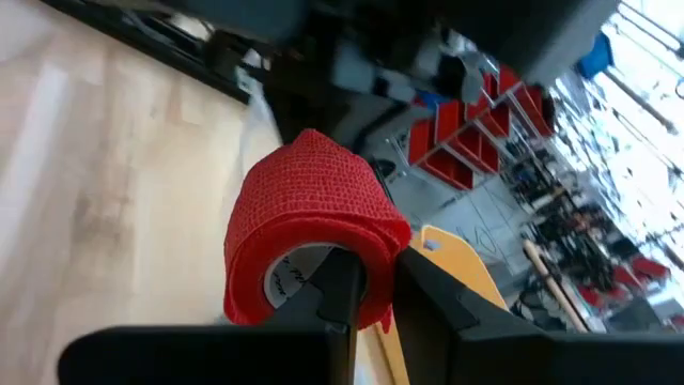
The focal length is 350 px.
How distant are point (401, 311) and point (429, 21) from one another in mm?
101

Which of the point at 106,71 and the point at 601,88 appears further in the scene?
the point at 601,88

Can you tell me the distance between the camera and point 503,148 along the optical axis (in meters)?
3.352

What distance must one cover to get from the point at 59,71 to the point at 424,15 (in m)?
0.375

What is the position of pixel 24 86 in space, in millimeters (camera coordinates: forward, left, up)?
(299, 279, 95)

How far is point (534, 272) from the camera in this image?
2348 millimetres

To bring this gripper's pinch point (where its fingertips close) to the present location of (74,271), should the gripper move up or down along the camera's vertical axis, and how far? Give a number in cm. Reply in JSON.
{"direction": "down", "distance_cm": 3.7}

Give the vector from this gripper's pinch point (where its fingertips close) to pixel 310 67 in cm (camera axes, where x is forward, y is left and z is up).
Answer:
(1.2, 2.2, 6.3)

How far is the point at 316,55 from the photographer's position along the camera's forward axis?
0.390ft

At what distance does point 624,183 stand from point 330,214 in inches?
169.92

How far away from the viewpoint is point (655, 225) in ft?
10.453

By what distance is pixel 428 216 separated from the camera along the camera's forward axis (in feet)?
11.470

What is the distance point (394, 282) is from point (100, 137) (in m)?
0.345

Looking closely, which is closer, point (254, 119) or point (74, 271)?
point (74, 271)

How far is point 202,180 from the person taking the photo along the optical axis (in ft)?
1.270

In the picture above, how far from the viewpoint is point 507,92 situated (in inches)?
109.04

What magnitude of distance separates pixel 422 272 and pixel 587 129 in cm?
429.9

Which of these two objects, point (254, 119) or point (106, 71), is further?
point (254, 119)

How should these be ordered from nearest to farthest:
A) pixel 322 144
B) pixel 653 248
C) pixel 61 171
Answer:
pixel 322 144
pixel 61 171
pixel 653 248

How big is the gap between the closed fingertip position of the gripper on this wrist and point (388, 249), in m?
0.015

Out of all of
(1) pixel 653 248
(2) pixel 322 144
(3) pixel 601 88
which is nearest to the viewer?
(2) pixel 322 144

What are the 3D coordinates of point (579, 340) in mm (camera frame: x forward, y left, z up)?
(35, -24, -15)

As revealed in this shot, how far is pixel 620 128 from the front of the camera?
133.37 inches

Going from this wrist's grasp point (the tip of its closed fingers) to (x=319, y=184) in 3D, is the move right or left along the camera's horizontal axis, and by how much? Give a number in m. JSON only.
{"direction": "left", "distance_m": 0.018}

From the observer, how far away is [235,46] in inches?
18.72

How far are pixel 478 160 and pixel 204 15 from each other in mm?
3547

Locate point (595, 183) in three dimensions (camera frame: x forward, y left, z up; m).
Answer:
(3.508, -2.580, 0.115)
